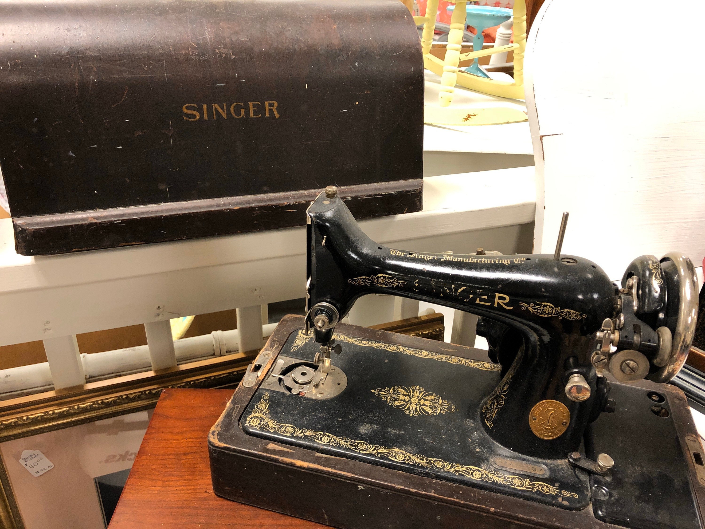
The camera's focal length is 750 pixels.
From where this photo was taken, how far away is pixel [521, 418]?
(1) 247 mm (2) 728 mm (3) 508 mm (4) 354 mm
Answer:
(2) 728 mm
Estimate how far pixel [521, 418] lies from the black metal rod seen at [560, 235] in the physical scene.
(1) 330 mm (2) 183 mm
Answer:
(2) 183 mm
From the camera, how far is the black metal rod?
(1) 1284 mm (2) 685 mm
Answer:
(2) 685 mm
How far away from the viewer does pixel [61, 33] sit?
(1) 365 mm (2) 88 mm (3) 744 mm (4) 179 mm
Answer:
(3) 744 mm
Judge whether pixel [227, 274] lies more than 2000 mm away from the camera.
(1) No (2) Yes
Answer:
(1) No
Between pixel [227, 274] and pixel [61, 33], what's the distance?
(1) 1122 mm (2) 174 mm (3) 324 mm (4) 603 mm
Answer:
(3) 324 mm
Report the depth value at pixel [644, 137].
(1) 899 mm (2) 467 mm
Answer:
(1) 899 mm
